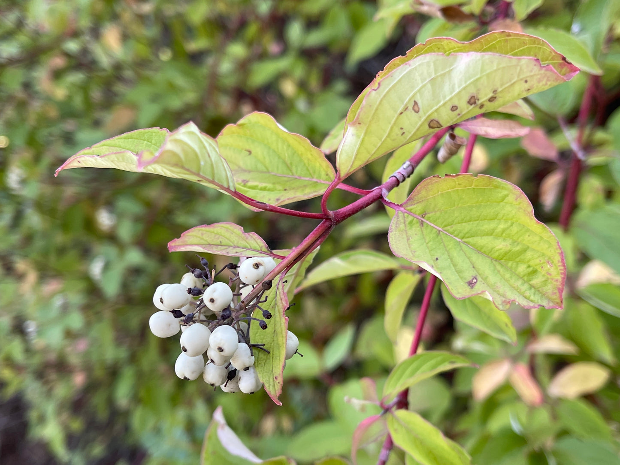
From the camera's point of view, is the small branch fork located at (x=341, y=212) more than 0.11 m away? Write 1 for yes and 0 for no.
1
